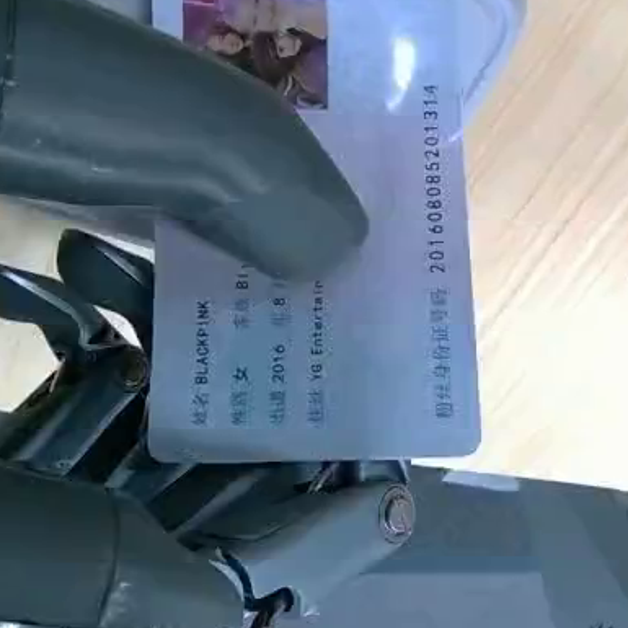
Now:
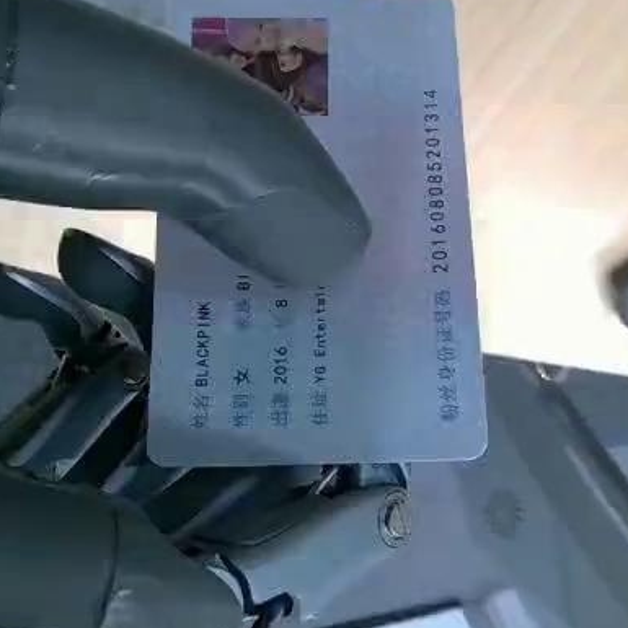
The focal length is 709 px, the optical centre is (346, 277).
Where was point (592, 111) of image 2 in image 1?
out of view
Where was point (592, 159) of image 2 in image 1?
out of view
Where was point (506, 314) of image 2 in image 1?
[622, 442]
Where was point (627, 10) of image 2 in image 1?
out of view
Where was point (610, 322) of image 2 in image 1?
out of view
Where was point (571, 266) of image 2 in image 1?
out of view
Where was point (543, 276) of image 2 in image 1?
out of view
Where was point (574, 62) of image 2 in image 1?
out of view
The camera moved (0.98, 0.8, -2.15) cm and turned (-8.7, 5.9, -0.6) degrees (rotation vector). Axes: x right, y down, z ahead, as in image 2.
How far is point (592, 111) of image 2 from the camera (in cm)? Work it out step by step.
In image 1: out of view, so can't triangulate
Depth: about 29.2 cm
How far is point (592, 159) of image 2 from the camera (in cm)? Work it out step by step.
In image 1: out of view, so can't triangulate
Depth: about 31.4 cm
